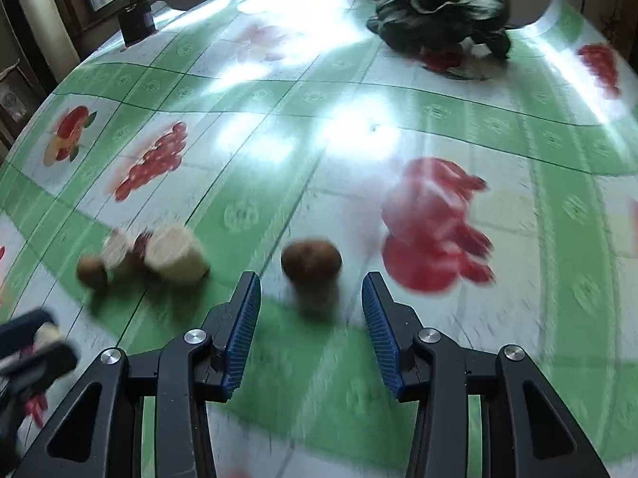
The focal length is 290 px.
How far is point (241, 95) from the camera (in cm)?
25.9
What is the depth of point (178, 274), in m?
0.130
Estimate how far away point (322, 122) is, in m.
0.211
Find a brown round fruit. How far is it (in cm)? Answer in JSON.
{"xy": [310, 262], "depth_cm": 12.0}
